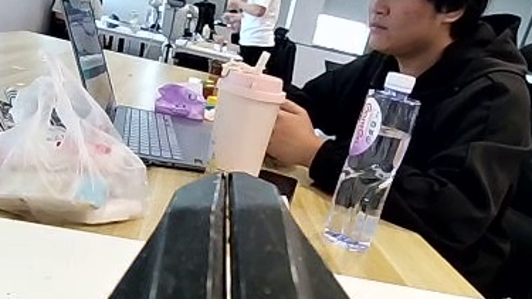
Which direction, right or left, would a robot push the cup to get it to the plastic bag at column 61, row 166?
left
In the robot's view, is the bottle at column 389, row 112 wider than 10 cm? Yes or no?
no
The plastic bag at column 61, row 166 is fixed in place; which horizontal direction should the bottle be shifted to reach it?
left
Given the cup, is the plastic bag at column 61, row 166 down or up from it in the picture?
down
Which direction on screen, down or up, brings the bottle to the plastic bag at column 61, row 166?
down
